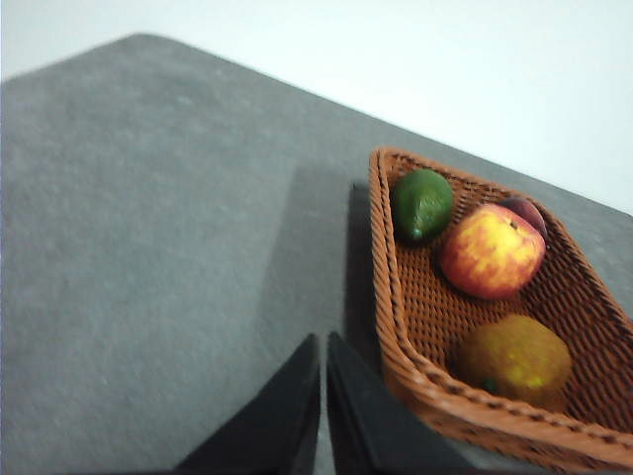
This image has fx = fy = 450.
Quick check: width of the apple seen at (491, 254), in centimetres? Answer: 6.6
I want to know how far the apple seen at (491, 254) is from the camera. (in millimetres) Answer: 330
